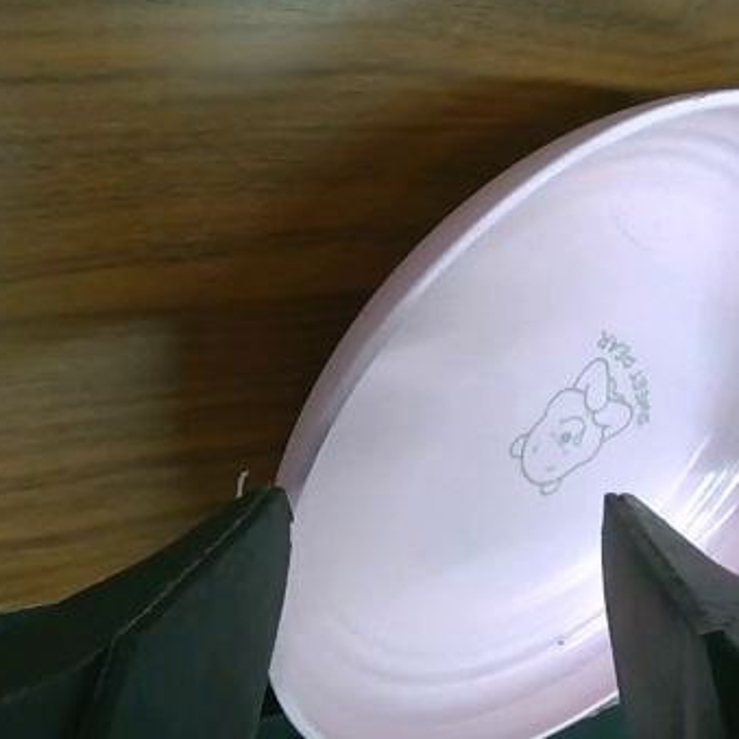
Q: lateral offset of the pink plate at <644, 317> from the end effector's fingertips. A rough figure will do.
5 cm to the right.

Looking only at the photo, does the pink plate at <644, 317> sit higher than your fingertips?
Yes.

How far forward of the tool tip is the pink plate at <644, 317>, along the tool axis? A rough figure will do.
8 cm.

